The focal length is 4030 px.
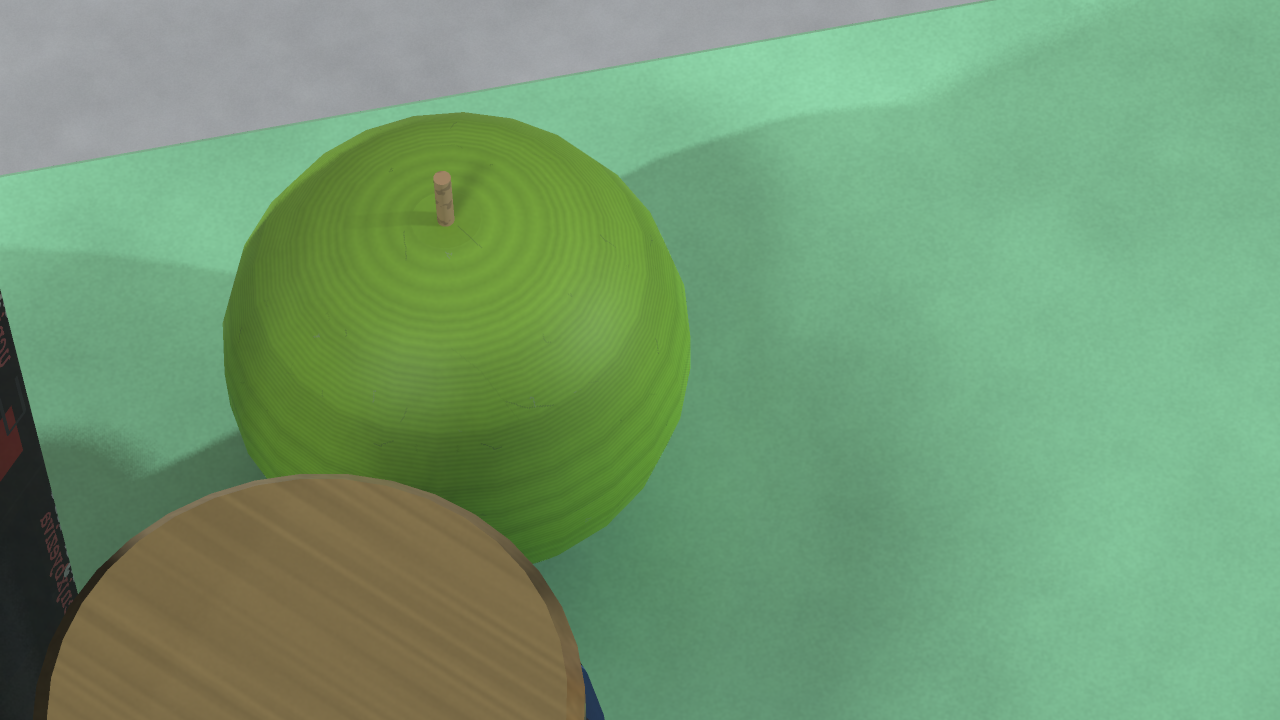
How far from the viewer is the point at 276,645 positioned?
470mm

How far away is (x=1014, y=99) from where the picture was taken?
0.675 meters

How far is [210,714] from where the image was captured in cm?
46.5

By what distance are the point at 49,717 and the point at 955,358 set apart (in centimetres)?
22.0

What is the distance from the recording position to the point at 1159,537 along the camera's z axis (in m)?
0.627

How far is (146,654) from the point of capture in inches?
18.48

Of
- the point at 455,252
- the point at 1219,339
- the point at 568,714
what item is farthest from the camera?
the point at 1219,339

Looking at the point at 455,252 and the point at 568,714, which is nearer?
the point at 568,714

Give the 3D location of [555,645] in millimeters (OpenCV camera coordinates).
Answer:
(-10, 33, 469)

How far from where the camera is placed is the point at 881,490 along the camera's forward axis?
2.074 feet

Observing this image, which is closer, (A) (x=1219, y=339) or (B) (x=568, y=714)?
(B) (x=568, y=714)

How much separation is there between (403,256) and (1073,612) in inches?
4.76

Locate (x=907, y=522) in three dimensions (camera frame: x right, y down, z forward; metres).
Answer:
(0.042, 0.025, 0.629)

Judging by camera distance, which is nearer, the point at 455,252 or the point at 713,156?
the point at 455,252

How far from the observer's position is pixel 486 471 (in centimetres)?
58.0

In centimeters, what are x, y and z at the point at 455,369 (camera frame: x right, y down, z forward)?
(-2.6, 0.1, 57.5)

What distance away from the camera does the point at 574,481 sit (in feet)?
1.925

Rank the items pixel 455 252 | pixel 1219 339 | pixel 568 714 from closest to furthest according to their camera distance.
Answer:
pixel 568 714 < pixel 455 252 < pixel 1219 339

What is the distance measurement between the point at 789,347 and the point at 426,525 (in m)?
0.177

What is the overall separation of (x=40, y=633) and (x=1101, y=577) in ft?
0.561

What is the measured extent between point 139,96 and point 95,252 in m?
1.130

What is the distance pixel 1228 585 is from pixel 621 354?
10.7 cm

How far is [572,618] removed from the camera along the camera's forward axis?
62.0 centimetres
